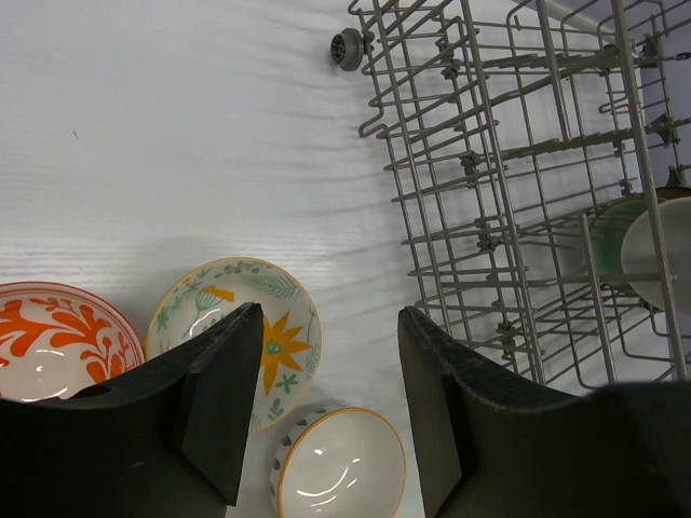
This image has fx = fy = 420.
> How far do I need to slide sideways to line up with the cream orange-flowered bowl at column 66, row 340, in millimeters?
left by 173 mm
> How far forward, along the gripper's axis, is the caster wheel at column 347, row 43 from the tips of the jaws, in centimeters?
29.9 cm
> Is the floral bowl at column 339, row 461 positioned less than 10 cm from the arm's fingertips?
no
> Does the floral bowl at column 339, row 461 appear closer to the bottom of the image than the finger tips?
yes
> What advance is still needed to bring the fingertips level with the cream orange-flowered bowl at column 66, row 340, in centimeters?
4.9 cm
